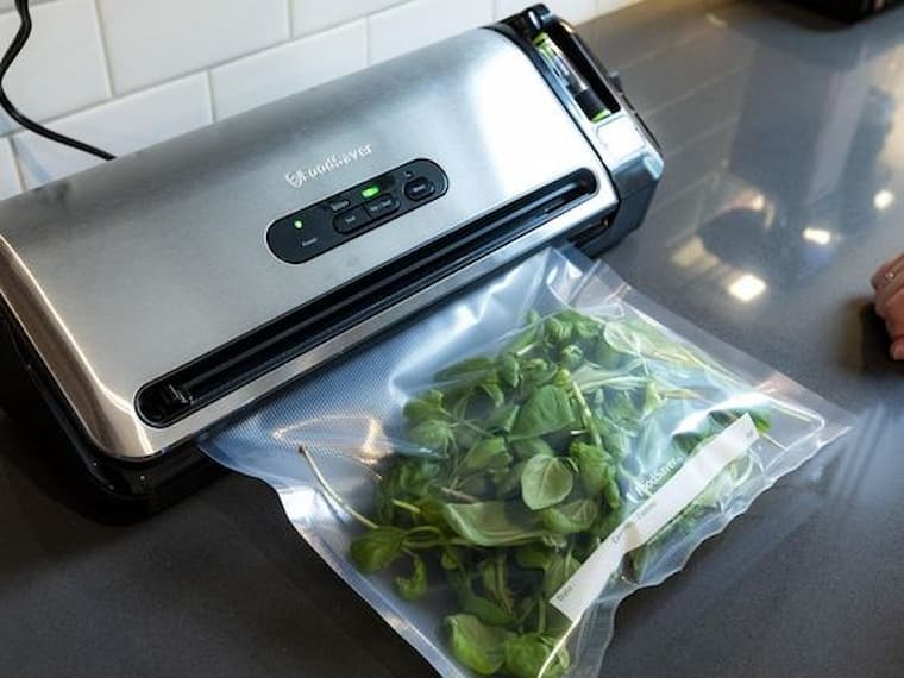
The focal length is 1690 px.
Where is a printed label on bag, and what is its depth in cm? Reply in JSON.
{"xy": [654, 516], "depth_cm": 89.2}
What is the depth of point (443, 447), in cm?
91.5
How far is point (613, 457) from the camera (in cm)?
90.4
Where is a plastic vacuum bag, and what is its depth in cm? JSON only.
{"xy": [527, 464], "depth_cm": 88.6}
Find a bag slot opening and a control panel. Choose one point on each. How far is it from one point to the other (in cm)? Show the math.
Bag slot opening: at (353, 305), depth ≈ 97.6 cm
Control panel: at (355, 212), depth ≈ 98.7 cm
Difference across the image ≈ 5.4 cm
Depth difference = 98.7 − 97.6 = 1.1 cm
Distance = √(difference across the image² + depth difference²) = √(5.4² + 1.1²) = 5.5 cm
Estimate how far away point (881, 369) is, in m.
1.053
